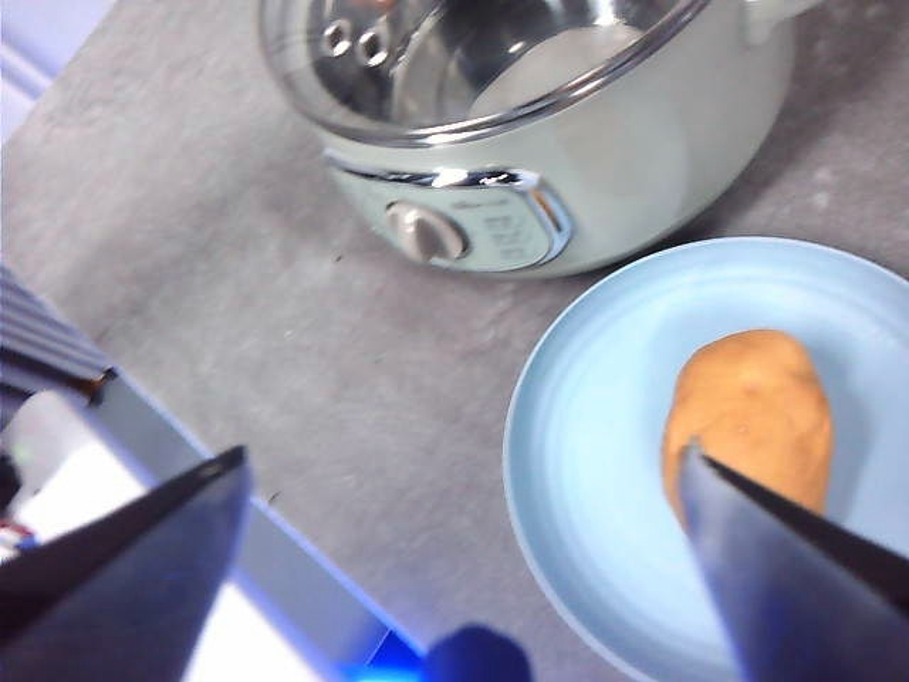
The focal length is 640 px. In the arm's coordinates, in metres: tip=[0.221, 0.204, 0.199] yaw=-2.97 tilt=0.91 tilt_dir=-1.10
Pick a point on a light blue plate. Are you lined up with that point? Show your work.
Light blue plate: pixel (601, 539)
Spot straight below the gripper: (608, 578)
Gap right in the image ~ -0.002 m
Gap up in the image ~ 0.018 m
Image right, in the arm's axes = (cos(yaw), sin(yaw)) = (cos(-2.97), sin(-2.97)) = (-0.985, -0.171)
Image up, in the arm's axes = (-sin(yaw), cos(yaw)) = (0.171, -0.985)
Move = gap right * image right + gap up * image up = -0.002 * (-0.985, -0.171) + 0.018 * (0.171, -0.985) = (0.005, -0.017) m
Goal = tip + move = (0.221, 0.204) + (0.005, -0.017) = (0.226, 0.187) m
Length of the move = sqrt(0.005**2 + (-0.017)**2) = 0.018 m
Lined up (within 0.02 m)? 0.018 < 0.02, so yes
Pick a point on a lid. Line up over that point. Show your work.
Lid: pixel (387, 71)
Spot straight below the gripper: (608, 578)
Gap right in the image ~ -0.088 m
Gap up in the image ~ 0.271 m
Image right, in the arm's axes = (cos(yaw), sin(yaw)) = (cos(-2.97), sin(-2.97)) = (-0.985, -0.171)
Image up, in the arm's axes = (-sin(yaw), cos(yaw)) = (0.171, -0.985)
Move = gap right * image right + gap up * image up = -0.088 * (-0.985, -0.171) + 0.271 * (0.171, -0.985) = (0.133, -0.252) m
Goal = tip + move = (0.221, 0.204) + (0.133, -0.252) = (0.354, -0.048) m
Length of the move = sqrt(0.133**2 + (-0.252)**2) = 0.285 m
Lined up already (within 0.02 m)? 0.285 >= 0.02, so no
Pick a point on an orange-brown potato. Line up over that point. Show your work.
Orange-brown potato: pixel (749, 394)
Spot straight below the gripper: (608, 578)
Gap right in the image ~ 0.068 m
Gap up in the image ~ 0.056 m
Image right, in the arm's axes = (cos(yaw), sin(yaw)) = (cos(-2.97), sin(-2.97)) = (-0.985, -0.171)
Image up, in the arm's axes = (-sin(yaw), cos(yaw)) = (0.171, -0.985)
Move = gap right * image right + gap up * image up = 0.068 * (-0.985, -0.171) + 0.056 * (0.171, -0.985) = (-0.057, -0.067) m
Goal = tip + move = (0.221, 0.204) + (-0.057, -0.067) = (0.164, 0.137) m
Length of the move = sqrt((-0.057)**2 + (-0.067)**2) = 0.088 m
Lined up already (within 0.02 m)? 0.088 >= 0.02, so no
